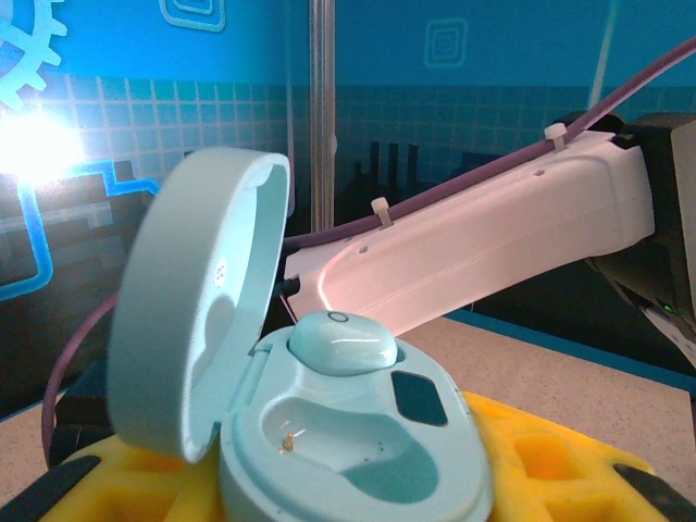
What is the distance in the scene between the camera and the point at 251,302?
0.089m

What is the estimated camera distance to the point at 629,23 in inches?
22.61

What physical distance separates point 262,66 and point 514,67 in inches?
16.99

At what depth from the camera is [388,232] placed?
214 mm

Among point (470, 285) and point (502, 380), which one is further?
point (502, 380)

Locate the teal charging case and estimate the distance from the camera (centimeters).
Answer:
(359,436), 6.4 centimeters

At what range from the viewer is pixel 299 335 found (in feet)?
0.280

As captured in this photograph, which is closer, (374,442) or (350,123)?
(374,442)

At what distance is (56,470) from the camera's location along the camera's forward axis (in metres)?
0.058

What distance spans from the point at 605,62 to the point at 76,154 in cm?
74.0

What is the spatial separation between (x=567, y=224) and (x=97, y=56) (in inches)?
23.65

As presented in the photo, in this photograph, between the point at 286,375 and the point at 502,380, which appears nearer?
the point at 286,375

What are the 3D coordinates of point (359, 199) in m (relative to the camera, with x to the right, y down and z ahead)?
(0.025, -0.130, 0.910)

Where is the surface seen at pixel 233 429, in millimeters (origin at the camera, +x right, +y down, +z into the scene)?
(-16, 24, 60)

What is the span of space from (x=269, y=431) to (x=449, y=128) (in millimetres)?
766

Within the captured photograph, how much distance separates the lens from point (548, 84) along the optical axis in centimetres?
64.8

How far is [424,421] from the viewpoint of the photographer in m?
0.065

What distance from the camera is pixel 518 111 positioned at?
26.93 inches
